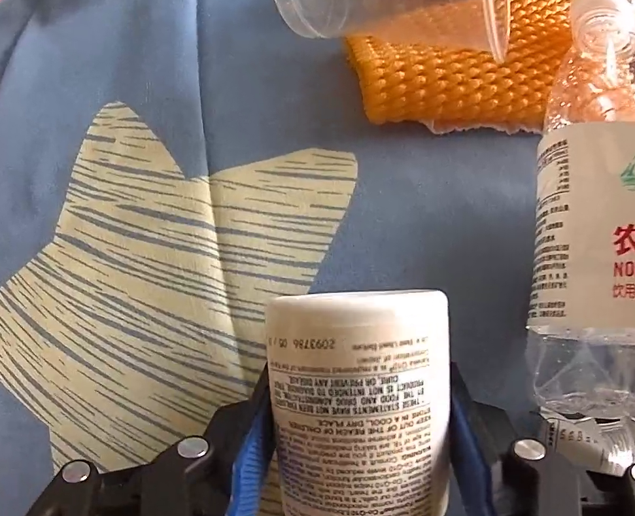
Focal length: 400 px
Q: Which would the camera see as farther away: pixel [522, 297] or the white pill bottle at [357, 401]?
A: Pixel [522, 297], it's more distant.
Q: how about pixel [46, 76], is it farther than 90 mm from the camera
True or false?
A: True
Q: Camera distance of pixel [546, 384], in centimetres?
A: About 10.0 cm.
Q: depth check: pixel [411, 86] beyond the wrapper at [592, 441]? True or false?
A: True
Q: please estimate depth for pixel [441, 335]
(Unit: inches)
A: Somewhere near 3.5 in.
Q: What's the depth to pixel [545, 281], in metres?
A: The camera is 0.107 m from pixel [545, 281].
